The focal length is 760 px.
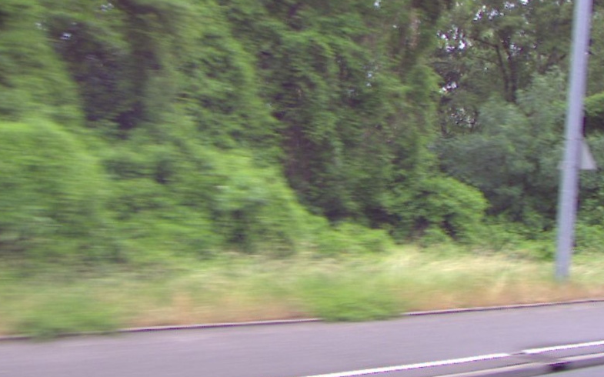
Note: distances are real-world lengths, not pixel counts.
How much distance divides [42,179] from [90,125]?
16.6 ft

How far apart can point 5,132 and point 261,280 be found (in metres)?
4.17

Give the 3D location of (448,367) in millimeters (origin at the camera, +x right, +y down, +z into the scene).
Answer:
(1486, 1795, 8169)

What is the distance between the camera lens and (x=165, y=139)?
13615 millimetres

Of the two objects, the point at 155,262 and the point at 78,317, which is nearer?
the point at 78,317

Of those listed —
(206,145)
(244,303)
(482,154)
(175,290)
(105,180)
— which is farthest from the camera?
(482,154)

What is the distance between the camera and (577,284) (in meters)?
16.5

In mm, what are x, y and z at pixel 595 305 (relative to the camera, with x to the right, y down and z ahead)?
(5167, 2067, 14685)

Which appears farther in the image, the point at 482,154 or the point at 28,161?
the point at 482,154

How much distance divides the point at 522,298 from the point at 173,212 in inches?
255

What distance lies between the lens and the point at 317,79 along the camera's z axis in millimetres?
21611

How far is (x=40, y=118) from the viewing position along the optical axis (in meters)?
10.8

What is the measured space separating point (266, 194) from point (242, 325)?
4.70 metres

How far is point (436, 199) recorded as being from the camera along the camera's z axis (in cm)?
2368

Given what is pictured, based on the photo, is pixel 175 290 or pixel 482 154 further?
pixel 482 154

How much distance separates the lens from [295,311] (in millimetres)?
10530

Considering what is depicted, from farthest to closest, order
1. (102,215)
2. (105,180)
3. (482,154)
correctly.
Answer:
(482,154) → (105,180) → (102,215)

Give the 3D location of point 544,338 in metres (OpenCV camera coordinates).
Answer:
(3.04, 1.87, 10.31)

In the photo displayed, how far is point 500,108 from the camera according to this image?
28069 mm

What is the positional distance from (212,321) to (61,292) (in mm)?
1948

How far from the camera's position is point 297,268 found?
1216 centimetres

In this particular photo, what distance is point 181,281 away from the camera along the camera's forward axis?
33.8ft

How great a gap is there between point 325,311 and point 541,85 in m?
19.2
